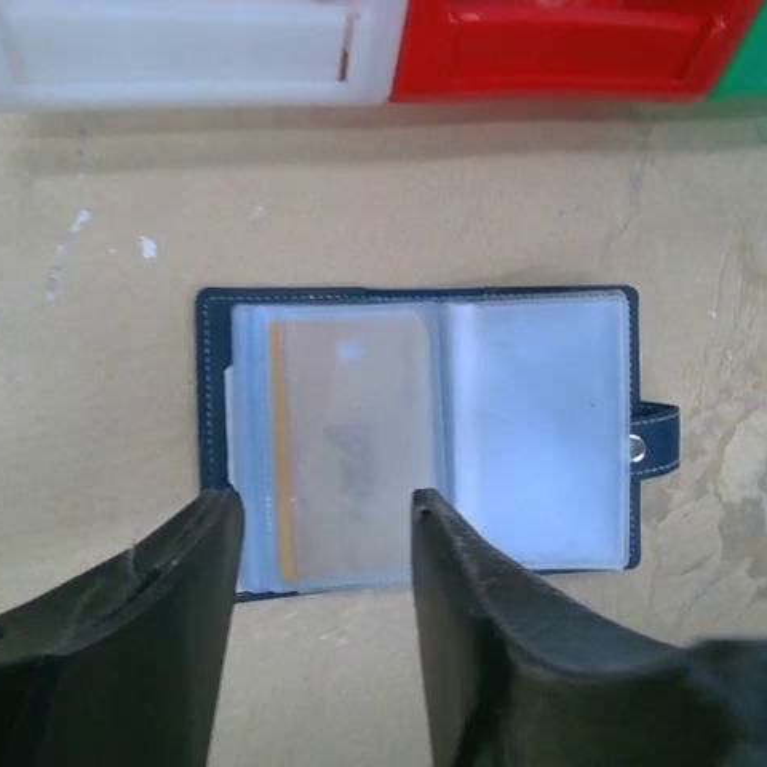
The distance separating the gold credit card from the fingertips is 8.2 cm.
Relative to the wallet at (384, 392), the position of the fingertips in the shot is lower.
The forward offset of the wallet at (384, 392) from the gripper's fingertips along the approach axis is 7.4 cm.
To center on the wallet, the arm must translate right.
